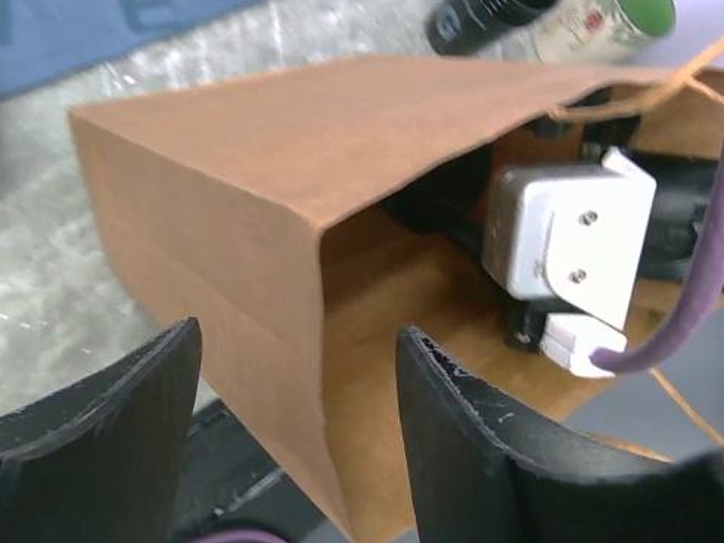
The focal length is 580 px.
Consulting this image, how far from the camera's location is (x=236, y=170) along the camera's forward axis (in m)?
0.173

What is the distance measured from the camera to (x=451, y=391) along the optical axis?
9.7 cm

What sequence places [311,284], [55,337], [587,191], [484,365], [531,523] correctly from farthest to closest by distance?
[55,337] > [484,365] > [587,191] > [311,284] > [531,523]

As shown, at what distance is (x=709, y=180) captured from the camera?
0.243 meters

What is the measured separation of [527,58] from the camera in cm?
68.7

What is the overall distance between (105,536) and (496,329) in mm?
251

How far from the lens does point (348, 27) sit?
22.48 inches

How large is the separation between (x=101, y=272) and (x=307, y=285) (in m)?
0.326

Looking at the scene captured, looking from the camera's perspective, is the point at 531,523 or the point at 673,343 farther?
the point at 673,343

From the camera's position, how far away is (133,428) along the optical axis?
0.303 feet

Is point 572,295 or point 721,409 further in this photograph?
point 721,409

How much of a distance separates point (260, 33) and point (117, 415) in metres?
0.500

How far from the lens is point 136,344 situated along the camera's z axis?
1.378ft

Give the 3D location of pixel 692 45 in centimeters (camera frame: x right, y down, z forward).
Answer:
(41.3, -28.4, 74.5)

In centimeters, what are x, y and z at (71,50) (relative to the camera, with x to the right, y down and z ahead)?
(-22.6, -17.1, 42.8)

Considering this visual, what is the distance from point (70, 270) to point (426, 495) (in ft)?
1.239

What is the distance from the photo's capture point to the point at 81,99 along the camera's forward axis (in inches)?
16.97

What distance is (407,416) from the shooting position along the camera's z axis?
0.125 metres

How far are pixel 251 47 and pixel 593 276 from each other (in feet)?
1.365

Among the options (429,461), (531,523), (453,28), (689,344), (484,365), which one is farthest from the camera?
(689,344)

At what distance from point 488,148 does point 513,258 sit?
186 millimetres

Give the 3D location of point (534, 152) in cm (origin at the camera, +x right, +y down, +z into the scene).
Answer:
(10.2, -7.1, 35.0)

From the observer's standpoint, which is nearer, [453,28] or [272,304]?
[272,304]
